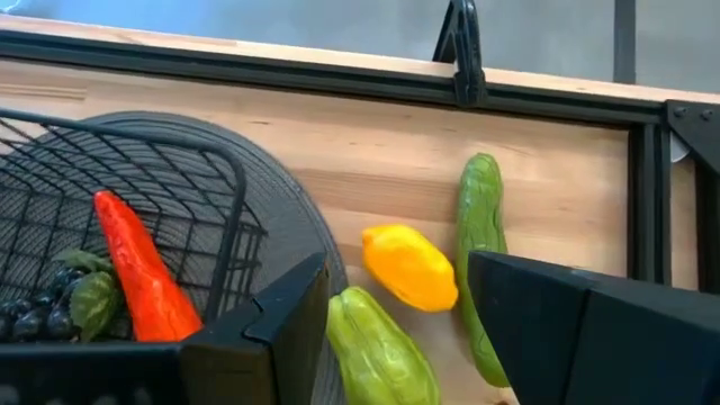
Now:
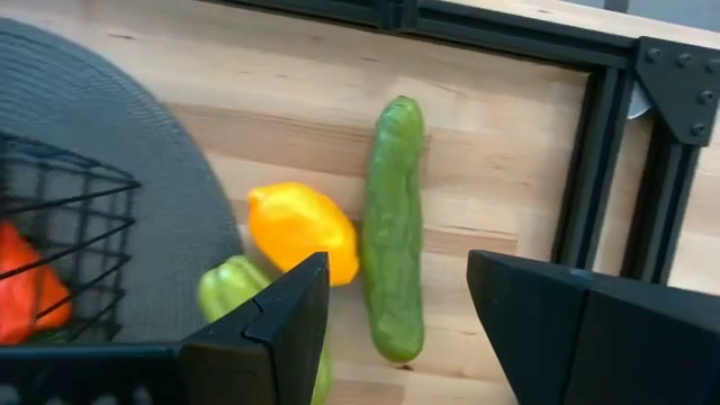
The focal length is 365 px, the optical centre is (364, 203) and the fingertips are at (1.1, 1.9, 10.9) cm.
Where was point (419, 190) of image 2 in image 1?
[502, 227]
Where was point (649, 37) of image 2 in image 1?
[674, 100]
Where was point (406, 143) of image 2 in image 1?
[490, 187]
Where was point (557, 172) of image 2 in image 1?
[617, 211]
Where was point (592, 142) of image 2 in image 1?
[644, 183]
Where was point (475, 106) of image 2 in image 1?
[536, 161]
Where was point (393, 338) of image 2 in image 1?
[491, 359]
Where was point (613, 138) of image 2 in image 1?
[663, 179]
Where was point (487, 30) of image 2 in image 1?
[541, 102]
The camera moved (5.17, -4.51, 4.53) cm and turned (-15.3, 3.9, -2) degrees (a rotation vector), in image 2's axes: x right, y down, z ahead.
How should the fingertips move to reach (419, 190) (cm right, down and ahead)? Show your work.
In image 1: (502, 227)
Lens distortion: small
With the camera's turn undone = (502, 227) rotated by (15.3, -3.9, 2) degrees = (477, 133)
Shift in x = 477 - 419 = 58 px
Pixels from centre = 477 - 364 = 113 px
Depth = (focal length * move right - pixels from centre * move ahead) / shift = (365 * 5.17 - 113 * 4.53) / 58 = (1887.05 - 511.89) / 58 = 1375.16 / 58 = 23.7 cm
Right of the camera = (x - centre x) * depth / focal length = (419 - 364) * 23.7 / 365 = 3.6 cm
Down from the camera = (y - centre y) * depth / focal length = (190 - 203) * 23.7 / 365 = -0.8 cm
Offset = (right, down, depth) - fingertips = (3.6, -0.8, 23.7) - (1.1, 1.9, 10.9) = (2.5, -2.7, 12.8) cm
Would the fingertips close on that exact spot? no
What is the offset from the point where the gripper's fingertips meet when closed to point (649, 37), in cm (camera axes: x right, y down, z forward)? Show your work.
In image 1: (674, 100)
Lens distortion: small
With the camera's turn undone = (674, 100) rotated by (15.3, -3.9, 2) degrees = (670, 5)
Shift in y = 5 - 37 = -32 px
Pixels from centre = 5 - 203 = -198 px
Depth = (focal length * move down - pixels from centre * move ahead) / shift = (365 * (-4.51) - (-198) * 4.53) / (-32) = (-1646.15 - (-896.94)) / (-32) = -749.21 / (-32) = 23.4 cm
Right of the camera: about 18.5 cm
Down from the camera: about -10.8 cm
Offset = (right, down, depth) - fingertips = (18.5, -10.8, 23.4) - (1.1, 1.9, 10.9) = (17.4, -12.7, 12.5) cm
Would the fingertips close on that exact spot? no
